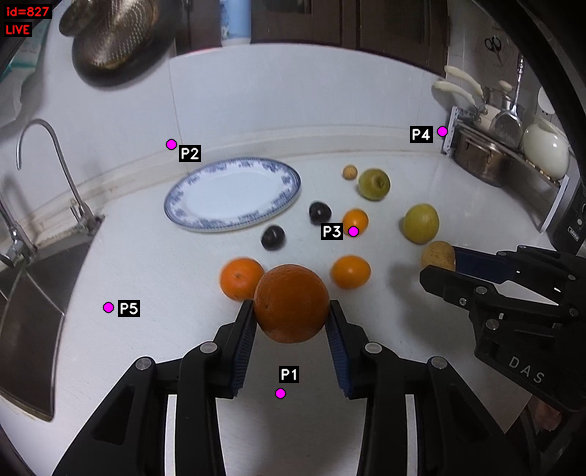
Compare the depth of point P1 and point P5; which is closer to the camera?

point P1

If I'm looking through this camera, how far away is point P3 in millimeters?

roughly 252 millimetres

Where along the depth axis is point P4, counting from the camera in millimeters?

roughly 504 millimetres

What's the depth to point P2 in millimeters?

roughly 360 millimetres

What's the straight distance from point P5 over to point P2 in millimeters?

roughly 321 millimetres

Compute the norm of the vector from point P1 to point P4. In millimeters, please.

roughly 755 millimetres

